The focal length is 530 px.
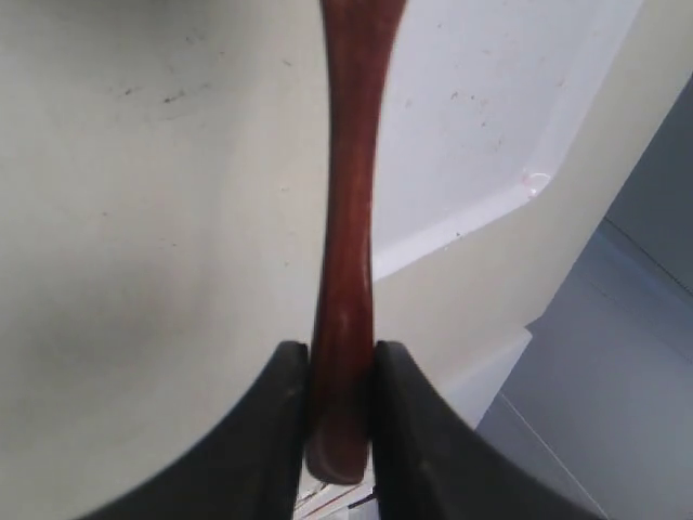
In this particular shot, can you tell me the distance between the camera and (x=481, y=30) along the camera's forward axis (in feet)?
0.839

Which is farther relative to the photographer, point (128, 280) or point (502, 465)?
point (128, 280)

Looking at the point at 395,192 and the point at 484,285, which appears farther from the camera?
the point at 484,285

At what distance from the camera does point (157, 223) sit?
8.70 inches

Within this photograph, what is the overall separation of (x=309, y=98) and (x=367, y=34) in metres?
0.134

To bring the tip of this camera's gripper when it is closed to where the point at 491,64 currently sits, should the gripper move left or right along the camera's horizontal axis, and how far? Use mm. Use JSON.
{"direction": "right", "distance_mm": 76}

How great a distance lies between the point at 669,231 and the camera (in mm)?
803

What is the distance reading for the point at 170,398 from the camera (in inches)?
12.44

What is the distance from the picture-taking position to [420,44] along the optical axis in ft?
0.781

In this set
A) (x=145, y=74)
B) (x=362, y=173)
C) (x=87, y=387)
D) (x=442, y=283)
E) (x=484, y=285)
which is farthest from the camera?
(x=484, y=285)

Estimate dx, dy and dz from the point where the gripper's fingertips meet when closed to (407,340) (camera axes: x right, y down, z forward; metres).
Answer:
(0.057, 0.062, 0.365)

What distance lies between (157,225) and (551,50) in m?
0.232

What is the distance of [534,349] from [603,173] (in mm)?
578

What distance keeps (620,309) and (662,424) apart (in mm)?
192

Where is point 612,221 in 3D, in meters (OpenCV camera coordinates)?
(0.430, -0.025, 0.865)

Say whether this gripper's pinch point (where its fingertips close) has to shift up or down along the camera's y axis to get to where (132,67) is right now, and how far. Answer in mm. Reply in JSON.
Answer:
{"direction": "up", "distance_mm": 86}

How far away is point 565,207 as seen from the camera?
489 millimetres

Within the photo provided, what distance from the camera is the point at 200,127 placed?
0.662 feet

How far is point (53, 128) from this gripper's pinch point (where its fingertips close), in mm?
124

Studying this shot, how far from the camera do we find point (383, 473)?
9.7cm

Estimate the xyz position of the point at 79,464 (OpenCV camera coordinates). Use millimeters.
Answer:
(-151, 130, 308)

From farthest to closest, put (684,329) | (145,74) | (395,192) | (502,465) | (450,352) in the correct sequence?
(684,329) → (450,352) → (395,192) → (145,74) → (502,465)

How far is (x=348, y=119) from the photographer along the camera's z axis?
0.315ft

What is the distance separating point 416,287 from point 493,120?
152 mm

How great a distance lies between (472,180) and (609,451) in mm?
809

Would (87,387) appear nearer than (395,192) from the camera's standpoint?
Yes

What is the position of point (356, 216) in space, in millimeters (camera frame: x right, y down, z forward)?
(2, -4, 100)
